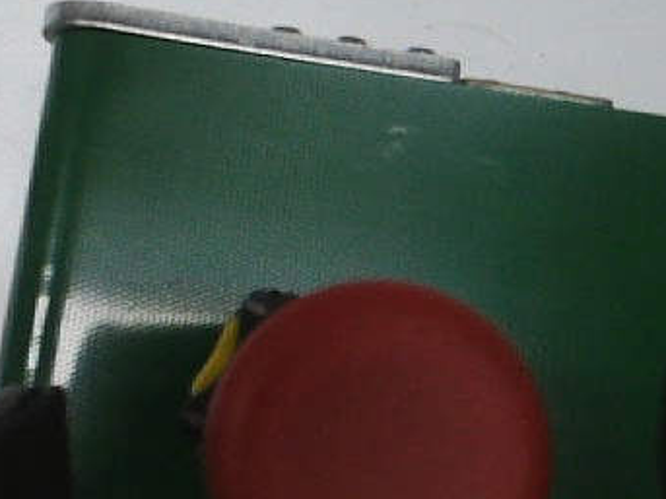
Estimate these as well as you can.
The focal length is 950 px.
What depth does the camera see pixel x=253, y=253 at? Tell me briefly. The distance from the camera to pixel x=253, y=253 is 0.179 m.
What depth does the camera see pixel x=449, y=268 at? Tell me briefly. The distance from the camera to pixel x=449, y=268 is 0.183 m.
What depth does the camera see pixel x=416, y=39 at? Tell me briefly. The distance from the camera to pixel x=416, y=39 is 0.262 m.
